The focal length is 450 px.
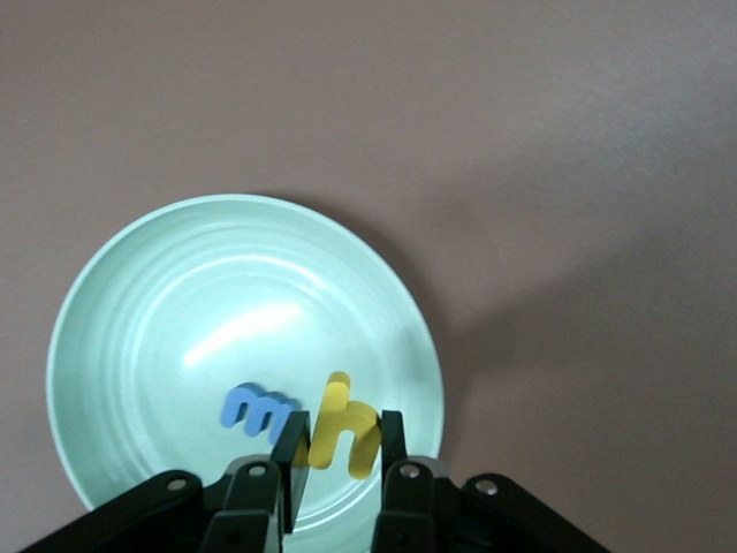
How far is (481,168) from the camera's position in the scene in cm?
22.1

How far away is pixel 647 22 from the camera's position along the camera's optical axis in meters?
0.209

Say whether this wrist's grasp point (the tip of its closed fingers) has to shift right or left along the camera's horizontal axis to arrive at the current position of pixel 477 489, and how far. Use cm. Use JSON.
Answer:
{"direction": "right", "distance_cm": 3.6}

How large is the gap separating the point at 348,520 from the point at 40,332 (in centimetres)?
20.3

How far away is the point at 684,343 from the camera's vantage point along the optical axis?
0.217m

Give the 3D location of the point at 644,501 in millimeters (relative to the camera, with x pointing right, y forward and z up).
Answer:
(138, 225, -112)

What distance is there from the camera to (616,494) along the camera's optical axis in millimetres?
226

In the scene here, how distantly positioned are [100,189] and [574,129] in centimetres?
25.0

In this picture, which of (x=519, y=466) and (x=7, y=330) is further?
(x=7, y=330)

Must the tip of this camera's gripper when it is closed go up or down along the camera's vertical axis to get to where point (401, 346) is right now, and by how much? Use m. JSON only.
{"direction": "up", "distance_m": 0.031}

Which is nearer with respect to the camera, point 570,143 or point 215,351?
point 570,143

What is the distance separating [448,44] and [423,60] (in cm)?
1.4

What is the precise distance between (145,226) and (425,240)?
138mm

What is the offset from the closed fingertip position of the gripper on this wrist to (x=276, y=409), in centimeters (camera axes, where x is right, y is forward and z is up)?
(-3.9, 6.5, -0.4)

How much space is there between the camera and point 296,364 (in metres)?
0.234

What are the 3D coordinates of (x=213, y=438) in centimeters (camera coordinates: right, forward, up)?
(-8.6, 24.2, -8.5)

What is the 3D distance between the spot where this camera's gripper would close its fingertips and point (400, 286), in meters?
0.074

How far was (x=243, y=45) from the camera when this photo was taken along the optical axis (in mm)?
230

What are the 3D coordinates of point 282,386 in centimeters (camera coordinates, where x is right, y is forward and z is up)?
(-4.7, 23.5, -5.5)

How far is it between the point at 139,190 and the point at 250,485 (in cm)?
18.9

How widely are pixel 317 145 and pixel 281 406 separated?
0.443 ft

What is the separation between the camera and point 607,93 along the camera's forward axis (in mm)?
213

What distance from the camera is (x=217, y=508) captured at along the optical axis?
0.112 metres

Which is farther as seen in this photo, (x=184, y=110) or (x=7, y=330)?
(x=7, y=330)

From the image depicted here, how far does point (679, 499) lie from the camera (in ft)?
0.732
